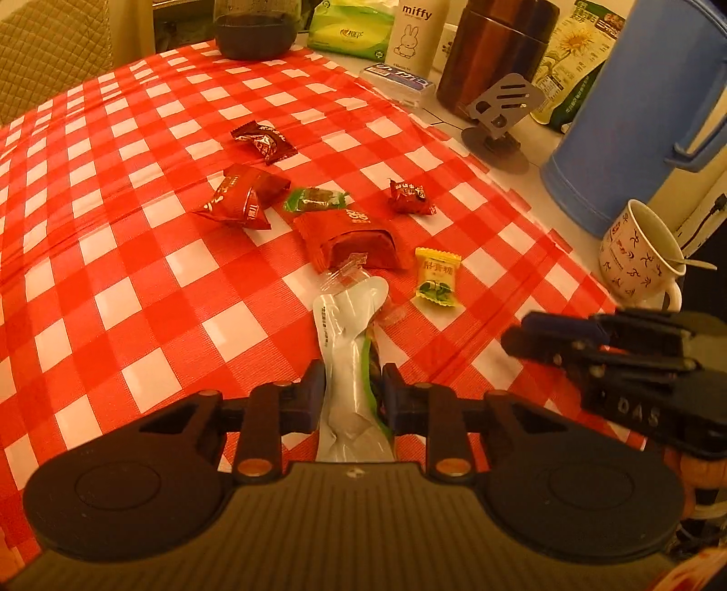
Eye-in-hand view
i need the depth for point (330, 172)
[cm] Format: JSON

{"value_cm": 26.1}

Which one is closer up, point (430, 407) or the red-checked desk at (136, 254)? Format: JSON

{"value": "point (430, 407)"}

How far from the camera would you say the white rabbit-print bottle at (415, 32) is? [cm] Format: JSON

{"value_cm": 34.9}

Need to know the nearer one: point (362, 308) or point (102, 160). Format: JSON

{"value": "point (362, 308)"}

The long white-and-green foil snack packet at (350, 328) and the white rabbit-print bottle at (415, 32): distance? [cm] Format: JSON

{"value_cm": 41.1}

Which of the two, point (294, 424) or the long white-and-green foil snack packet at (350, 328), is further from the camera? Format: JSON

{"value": "long white-and-green foil snack packet at (350, 328)"}

